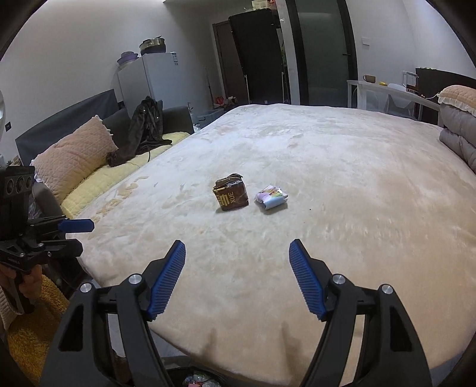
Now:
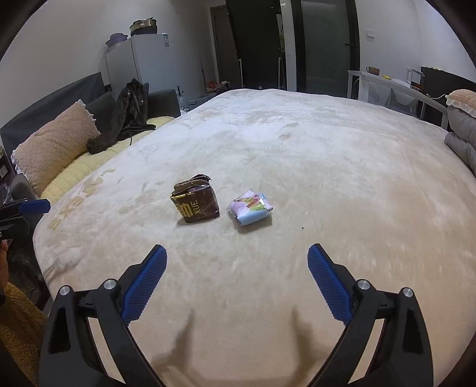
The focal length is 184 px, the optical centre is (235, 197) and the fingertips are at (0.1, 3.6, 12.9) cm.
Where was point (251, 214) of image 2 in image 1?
[273, 199]
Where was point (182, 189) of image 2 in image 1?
[222, 184]
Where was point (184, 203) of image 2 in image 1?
[223, 194]
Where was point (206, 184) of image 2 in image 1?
[239, 180]
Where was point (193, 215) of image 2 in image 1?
[229, 203]
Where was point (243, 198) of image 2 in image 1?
[265, 190]
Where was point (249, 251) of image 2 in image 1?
[273, 225]
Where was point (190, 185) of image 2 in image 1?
[228, 181]
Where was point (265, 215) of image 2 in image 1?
[283, 200]
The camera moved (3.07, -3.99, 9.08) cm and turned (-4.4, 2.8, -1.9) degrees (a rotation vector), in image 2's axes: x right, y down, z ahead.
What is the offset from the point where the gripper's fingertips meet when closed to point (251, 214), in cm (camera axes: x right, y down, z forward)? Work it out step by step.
Match in image 1: (273, 199)
Lens distortion: small
Without the rotation = (273, 199) rotated by (4.4, -2.8, 1.9) degrees = (264, 186)
Shift in y = 186 - 214 = -28 px
Pixels from centre = 186 - 197 = -11 px
Depth = (focal length · move down - pixels from centre · move ahead) / shift = (184 · (-3.99) - (-11) · 9.08) / (-28) = (-734.16 - (-99.88)) / (-28) = -634.28 / (-28) = 22.7 cm
Right of the camera = (x - centre x) · depth / focal length = (251 - 235) · 22.7 / 184 = 2.0 cm
Down from the camera = (y - centre y) · depth / focal length = (214 - 197) · 22.7 / 184 = 2.1 cm
Offset = (right, down, depth) - fingertips = (2.0, 2.1, 22.7) - (0.1, 3.6, 12.9) = (1.9, -1.5, 9.8) cm
Between the fingers? no
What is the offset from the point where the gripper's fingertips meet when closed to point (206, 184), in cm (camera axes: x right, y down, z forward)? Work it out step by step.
Match in image 1: (239, 180)
Lens distortion: small
Without the rotation = (239, 180) rotated by (4.4, -2.8, 1.9) degrees = (231, 166)
Shift in x = 231 - 206 = 25 px
Pixels from centre = 231 - 235 = -4 px
Depth = (focal length · move right - pixels from centre · move ahead) / shift = (184 · 3.07 - (-4) · 9.08) / 25 = (564.88 - (-36.32)) / 25 = 601.2 / 25 = 24.0 cm
Right of the camera = (x - centre x) · depth / focal length = (206 - 235) · 24.0 / 184 = -3.8 cm
Down from the camera = (y - centre y) · depth / focal length = (184 - 197) · 24.0 / 184 = -1.7 cm
Offset = (right, down, depth) - fingertips = (-3.8, -1.7, 24.0) - (0.1, 3.6, 12.9) = (-3.9, -5.3, 11.1) cm
Between the fingers? no
